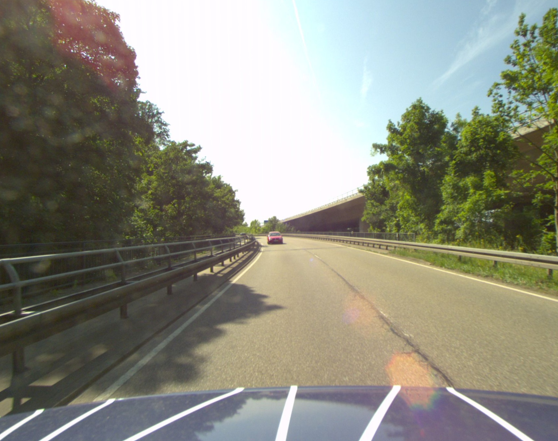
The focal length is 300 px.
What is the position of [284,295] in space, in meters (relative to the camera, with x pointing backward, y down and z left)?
(-7.79, 1.94, -0.09)

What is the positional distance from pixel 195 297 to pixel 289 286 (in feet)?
8.94

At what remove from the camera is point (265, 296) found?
7.73m

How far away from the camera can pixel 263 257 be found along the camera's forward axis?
1921 centimetres

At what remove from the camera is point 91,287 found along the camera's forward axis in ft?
28.2

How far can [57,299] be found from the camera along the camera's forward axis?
7.07m

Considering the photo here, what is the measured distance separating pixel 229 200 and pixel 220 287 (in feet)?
92.1

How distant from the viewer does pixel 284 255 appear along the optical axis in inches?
781

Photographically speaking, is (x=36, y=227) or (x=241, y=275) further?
(x=36, y=227)

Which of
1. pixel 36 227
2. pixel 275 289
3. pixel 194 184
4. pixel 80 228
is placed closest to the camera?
pixel 275 289

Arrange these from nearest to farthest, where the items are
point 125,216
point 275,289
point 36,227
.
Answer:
point 275,289 → point 36,227 → point 125,216

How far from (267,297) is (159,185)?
24.3m

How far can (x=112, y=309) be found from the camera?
4.49 m

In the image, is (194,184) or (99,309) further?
(194,184)

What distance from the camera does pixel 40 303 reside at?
265 inches

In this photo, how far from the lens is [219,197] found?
34580 mm

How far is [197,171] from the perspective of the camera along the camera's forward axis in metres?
30.3

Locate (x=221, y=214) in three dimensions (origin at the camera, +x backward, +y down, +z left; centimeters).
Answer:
(-3159, -61, 610)

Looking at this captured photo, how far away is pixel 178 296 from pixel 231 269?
540cm

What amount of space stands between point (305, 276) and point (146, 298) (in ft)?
20.5

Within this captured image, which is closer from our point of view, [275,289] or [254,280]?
[275,289]

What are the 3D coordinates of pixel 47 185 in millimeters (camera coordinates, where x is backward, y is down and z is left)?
(-14335, -1541, 10519)

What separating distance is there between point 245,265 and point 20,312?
29.4 ft
